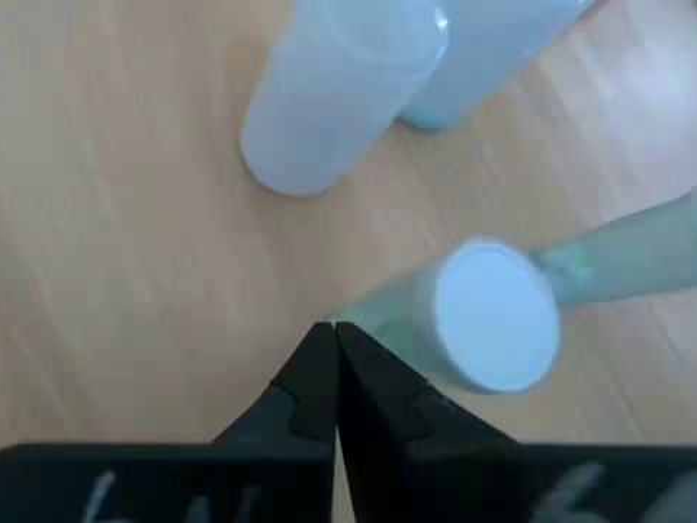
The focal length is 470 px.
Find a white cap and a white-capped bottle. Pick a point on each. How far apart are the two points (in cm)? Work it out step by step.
White cap: pixel (491, 318), depth ≈ 8.4 cm
White-capped bottle: pixel (359, 48), depth ≈ 9.1 cm
Difference in the image plane ≈ 5.6 cm
Depth difference = 9.1 − 8.4 = 0.7 cm
Straight-line distance = √(difference in the image plane² + depth difference²) = √(5.6² + 0.7²) = 5.6 cm
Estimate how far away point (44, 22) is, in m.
0.138
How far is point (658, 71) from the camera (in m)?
0.269
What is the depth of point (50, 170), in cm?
12.8
